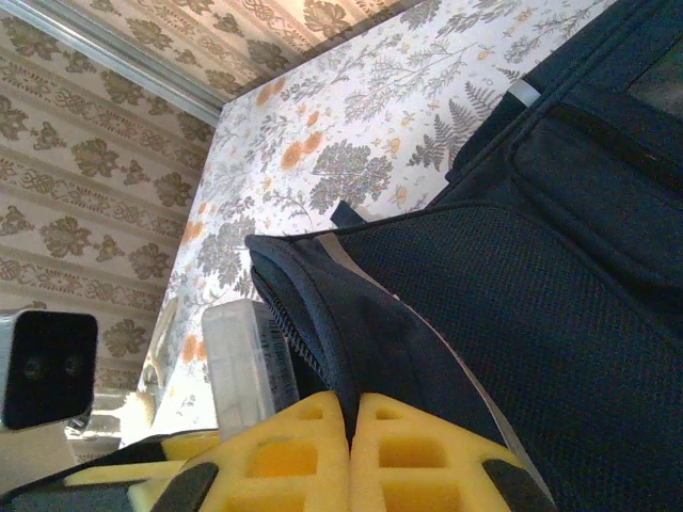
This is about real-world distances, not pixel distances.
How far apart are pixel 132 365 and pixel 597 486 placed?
0.770 metres

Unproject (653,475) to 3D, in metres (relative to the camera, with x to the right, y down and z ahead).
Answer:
(0.099, 0.070, 0.132)

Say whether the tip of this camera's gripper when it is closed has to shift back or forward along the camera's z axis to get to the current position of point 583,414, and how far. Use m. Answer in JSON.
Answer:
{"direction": "forward", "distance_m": 0.053}

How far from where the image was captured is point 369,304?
12.3cm

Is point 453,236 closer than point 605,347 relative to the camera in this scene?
No

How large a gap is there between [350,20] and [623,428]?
55.0 centimetres

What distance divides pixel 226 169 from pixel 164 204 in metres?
0.178

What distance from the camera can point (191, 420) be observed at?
1.732ft

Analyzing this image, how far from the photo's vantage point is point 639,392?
0.148 m

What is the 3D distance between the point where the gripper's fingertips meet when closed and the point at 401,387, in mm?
22

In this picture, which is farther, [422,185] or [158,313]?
[158,313]

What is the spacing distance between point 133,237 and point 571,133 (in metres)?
0.722

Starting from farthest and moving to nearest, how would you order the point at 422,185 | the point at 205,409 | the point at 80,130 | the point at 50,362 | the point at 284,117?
the point at 80,130 > the point at 284,117 > the point at 205,409 > the point at 422,185 > the point at 50,362

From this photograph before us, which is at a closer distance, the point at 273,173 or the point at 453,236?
the point at 453,236

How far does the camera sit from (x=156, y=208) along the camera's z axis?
2.509 feet

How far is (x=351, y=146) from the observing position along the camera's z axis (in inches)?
18.26

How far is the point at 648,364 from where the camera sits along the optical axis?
15.4 centimetres

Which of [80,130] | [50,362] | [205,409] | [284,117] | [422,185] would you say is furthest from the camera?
[80,130]

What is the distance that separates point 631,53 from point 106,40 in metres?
0.755

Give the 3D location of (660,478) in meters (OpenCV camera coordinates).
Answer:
(0.100, 0.071, 0.131)

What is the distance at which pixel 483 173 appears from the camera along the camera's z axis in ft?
0.776

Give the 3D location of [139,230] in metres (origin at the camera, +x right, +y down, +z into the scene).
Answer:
(-0.370, -0.045, 0.746)

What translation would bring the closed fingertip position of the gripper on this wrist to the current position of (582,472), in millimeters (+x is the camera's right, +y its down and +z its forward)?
(78, 37, 44)

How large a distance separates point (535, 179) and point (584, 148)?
26 millimetres

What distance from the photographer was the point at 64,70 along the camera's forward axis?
66.4 centimetres

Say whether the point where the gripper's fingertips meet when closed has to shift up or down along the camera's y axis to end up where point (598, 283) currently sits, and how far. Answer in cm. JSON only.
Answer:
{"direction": "up", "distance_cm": 2.4}

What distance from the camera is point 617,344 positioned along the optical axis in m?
0.160
